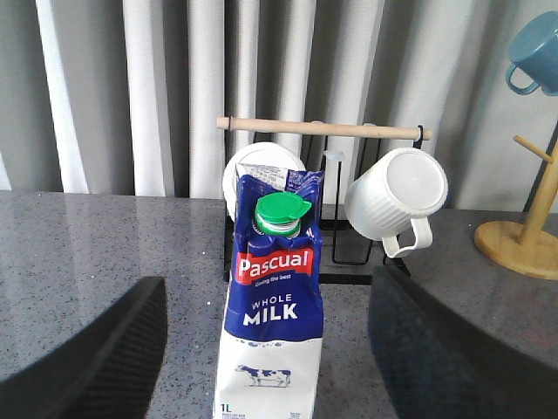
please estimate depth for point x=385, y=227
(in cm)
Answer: approximately 46.8 cm
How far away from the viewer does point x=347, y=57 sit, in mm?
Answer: approximately 591 mm
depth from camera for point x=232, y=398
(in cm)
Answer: approximately 31.3 cm
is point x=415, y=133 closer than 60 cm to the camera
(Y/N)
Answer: Y
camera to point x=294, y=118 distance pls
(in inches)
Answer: approximately 24.4 in
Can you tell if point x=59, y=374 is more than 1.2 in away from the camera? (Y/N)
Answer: Y
